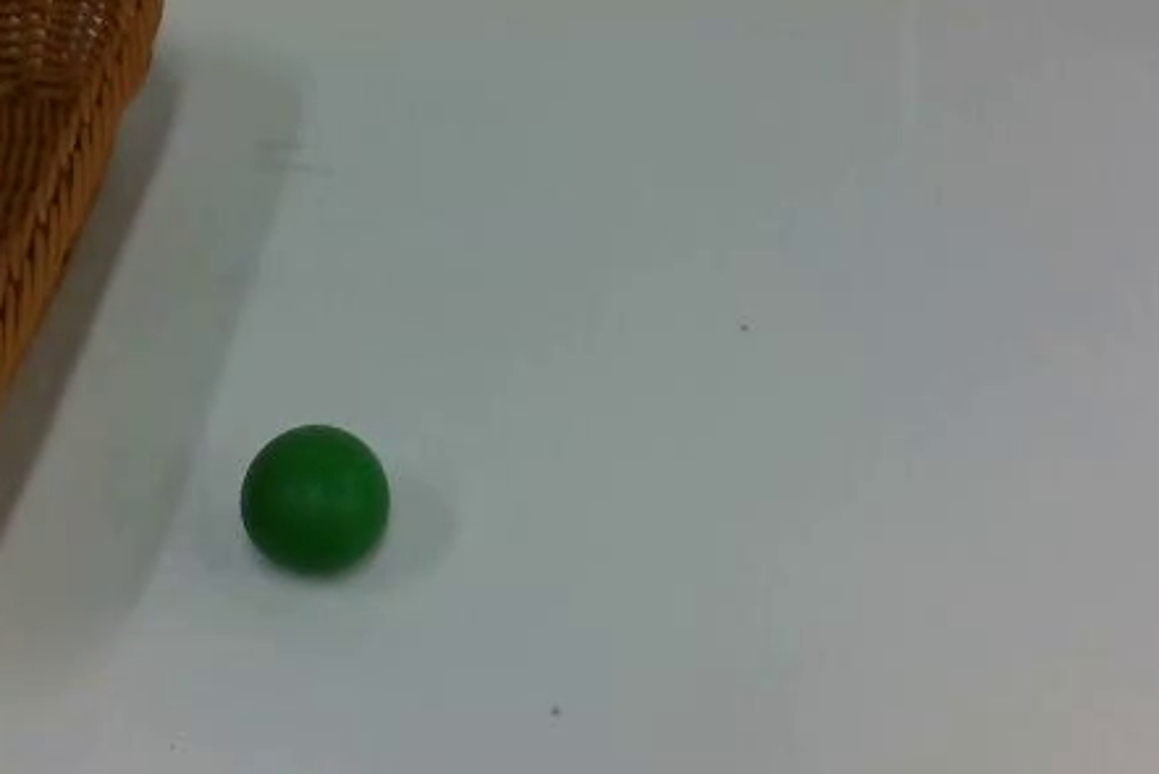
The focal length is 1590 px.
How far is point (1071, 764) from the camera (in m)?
0.440
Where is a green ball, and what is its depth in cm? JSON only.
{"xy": [315, 489], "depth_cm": 45.5}
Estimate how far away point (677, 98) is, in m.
0.637
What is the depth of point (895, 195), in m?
0.598
